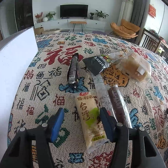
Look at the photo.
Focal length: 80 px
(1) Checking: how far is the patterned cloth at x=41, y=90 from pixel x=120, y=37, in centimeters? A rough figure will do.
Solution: Around 212 centimeters.
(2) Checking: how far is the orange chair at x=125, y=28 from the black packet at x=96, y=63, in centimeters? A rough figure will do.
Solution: Around 228 centimeters.
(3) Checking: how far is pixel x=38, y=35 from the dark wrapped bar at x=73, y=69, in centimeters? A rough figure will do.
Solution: Around 43 centimeters.
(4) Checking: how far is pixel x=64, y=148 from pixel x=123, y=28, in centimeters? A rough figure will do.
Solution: Around 242 centimeters.
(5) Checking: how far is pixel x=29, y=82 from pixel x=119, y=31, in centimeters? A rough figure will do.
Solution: Around 191 centimeters.
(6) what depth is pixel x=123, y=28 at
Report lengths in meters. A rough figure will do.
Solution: Around 1.55 meters.
